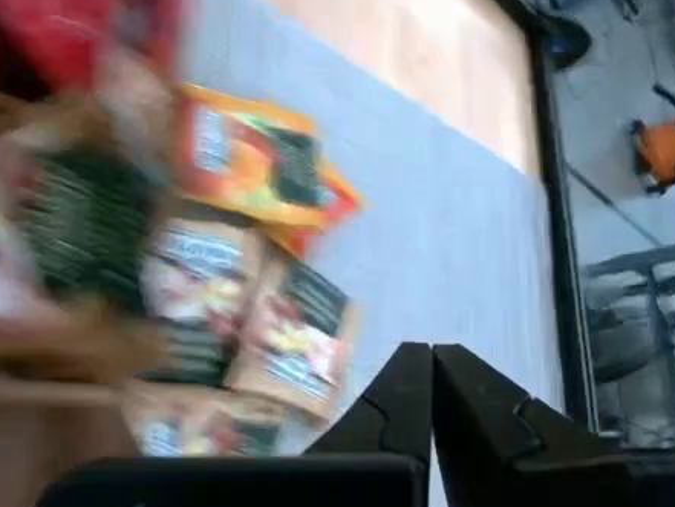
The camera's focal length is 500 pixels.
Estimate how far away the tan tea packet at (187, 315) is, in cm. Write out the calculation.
Physical span ≈ 7.4 cm
Edge pixels: (169, 380), (218, 209)
Span in pixels = √((218 - 169)² + (380 - 209)²) = 178 px
Depth = focal length × physical span / span in pixels = 500 × 7.4 / 178 = 20.8 cm
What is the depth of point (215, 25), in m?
0.25
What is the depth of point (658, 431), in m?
2.31
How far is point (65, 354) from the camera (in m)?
0.16
